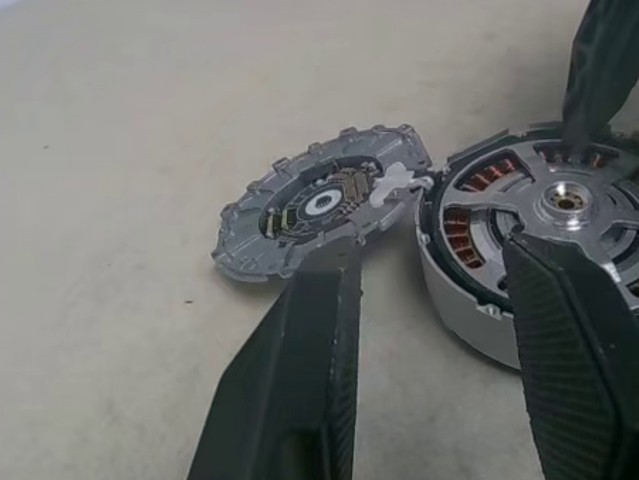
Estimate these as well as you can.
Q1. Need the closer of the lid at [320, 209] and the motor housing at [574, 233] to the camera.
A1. motor housing

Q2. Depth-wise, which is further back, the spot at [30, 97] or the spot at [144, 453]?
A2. spot at [30, 97]

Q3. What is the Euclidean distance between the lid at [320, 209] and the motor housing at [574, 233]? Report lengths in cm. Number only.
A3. 9.5

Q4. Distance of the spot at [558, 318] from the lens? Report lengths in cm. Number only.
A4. 7.4

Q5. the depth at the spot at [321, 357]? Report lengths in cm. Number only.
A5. 7.0

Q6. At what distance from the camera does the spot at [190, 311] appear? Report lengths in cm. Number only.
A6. 21.5

